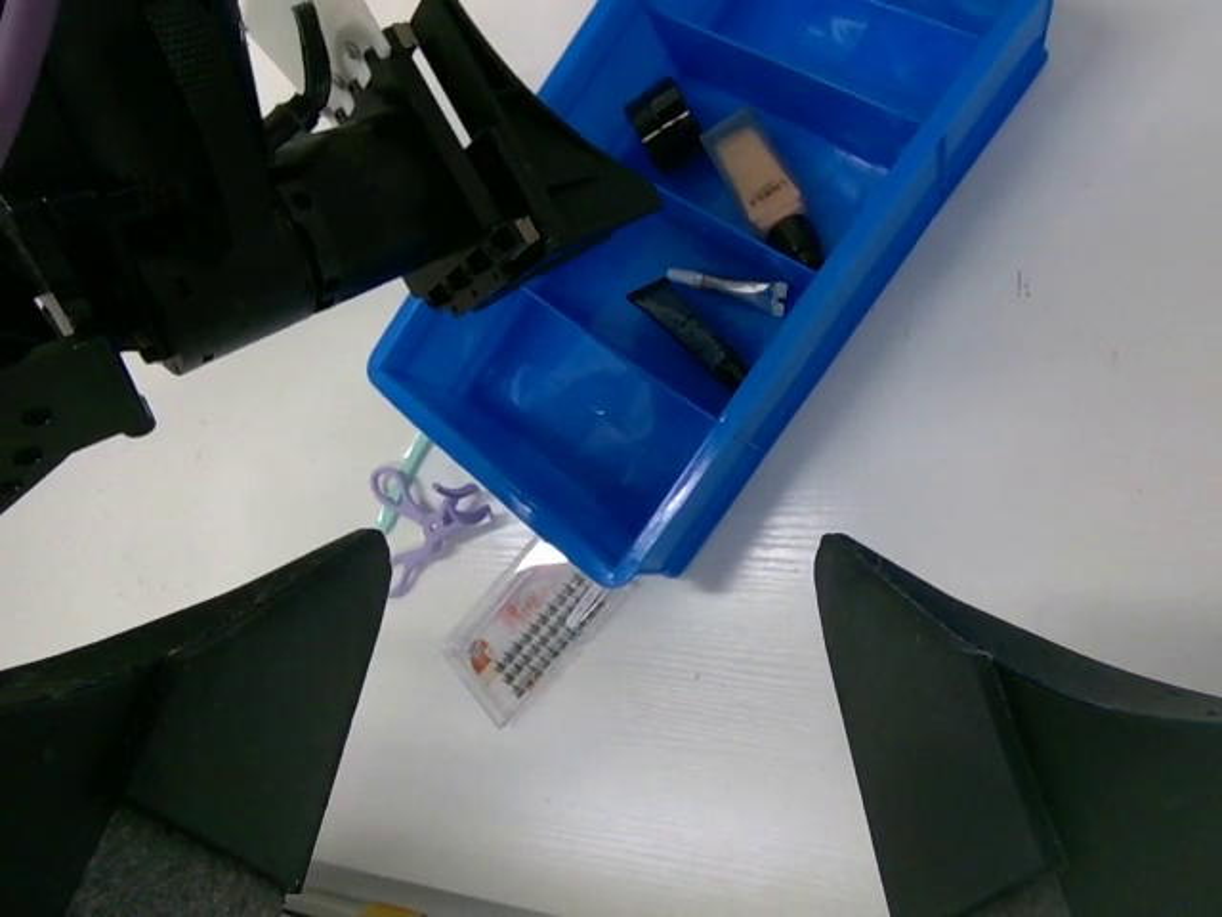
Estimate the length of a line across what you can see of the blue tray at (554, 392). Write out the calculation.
Actual size ≈ 20.3 cm
Edges: (543, 91), (861, 317)
Size in pixels = √((861 - 543)² + (317 - 91)²) = 390 px
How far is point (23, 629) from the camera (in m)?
0.629
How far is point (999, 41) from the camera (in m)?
0.309
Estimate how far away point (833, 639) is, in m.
0.137
